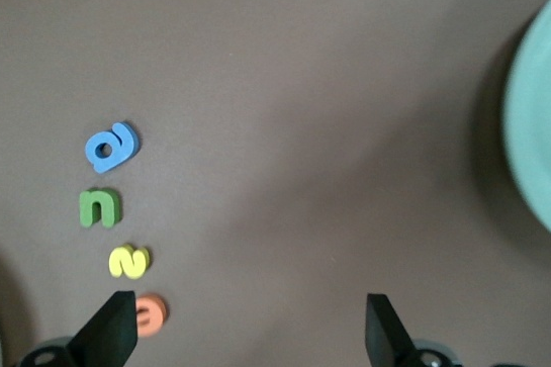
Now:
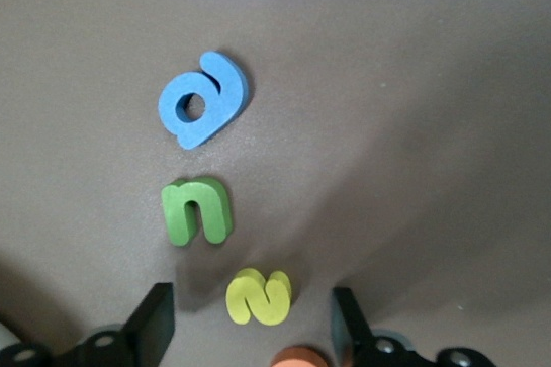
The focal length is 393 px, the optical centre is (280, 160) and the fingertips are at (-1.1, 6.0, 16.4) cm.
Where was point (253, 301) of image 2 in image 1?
[125, 263]
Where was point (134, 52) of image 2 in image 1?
[75, 114]
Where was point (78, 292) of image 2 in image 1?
[14, 250]
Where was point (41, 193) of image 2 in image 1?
[2, 187]
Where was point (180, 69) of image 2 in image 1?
[100, 128]
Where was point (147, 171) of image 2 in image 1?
[72, 181]
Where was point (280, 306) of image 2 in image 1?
[140, 268]
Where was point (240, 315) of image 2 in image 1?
[116, 271]
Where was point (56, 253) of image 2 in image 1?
[4, 224]
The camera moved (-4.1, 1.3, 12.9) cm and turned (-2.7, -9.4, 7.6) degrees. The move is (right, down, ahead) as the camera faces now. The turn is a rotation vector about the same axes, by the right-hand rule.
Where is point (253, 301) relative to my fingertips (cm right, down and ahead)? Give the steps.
Match in image 1: (125, 263)
Lens distortion: small
With the camera's turn undone = (125, 263) rotated by (2.7, 9.4, -7.6) degrees = (209, 254)
Shift in y = 254 - 301 = -47 px
Pixels from centre = 254 - 160 = 94 px
Depth = (focal length * move down - pixels from centre * move ahead) / shift = (393 * 1.3 - 94 * 12.9) / (-47) = (510.9 - 1212.6) / (-47) = -701.7 / (-47) = 14.9 cm
Right of the camera = (x - centre x) * depth / focal length = (253 - 280) * 14.9 / 393 = -1.0 cm
Down from the camera = (y - centre y) * depth / focal length = (301 - 160) * 14.9 / 393 = 5.3 cm
From the fingertips = (right, down, depth) - fingertips = (-1.0, 5.3, 14.9) - (-1.1, 6.0, 16.4) = (0.1, -0.7, -1.5) cm
Between the fingers? yes
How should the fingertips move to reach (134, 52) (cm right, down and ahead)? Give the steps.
Match in image 1: (75, 114)
Lens distortion: small
With the camera's turn undone = (75, 114) rotated by (2.7, 9.4, -7.6) degrees = (145, 121)
Shift in y = 121 - 52 = 69 px
Pixels from centre = 121 - 160 = -39 px
Depth = (focal length * move down - pixels from centre * move ahead) / shift = (393 * 1.3 - (-39) * 12.9) / 69 = (510.9 - (-503.1)) / 69 = 1014 / 69 = 14.7 cm
Right of the camera = (x - centre x) * depth / focal length = (134 - 280) * 14.7 / 393 = -5.5 cm
Down from the camera = (y - centre y) * depth / focal length = (52 - 160) * 14.7 / 393 = -4.0 cm
From the fingertips = (right, down, depth) - fingertips = (-5.5, -4.0, 14.7) - (-1.1, 6.0, 16.4) = (-4.4, -10.0, -1.7) cm
Between the fingers? no
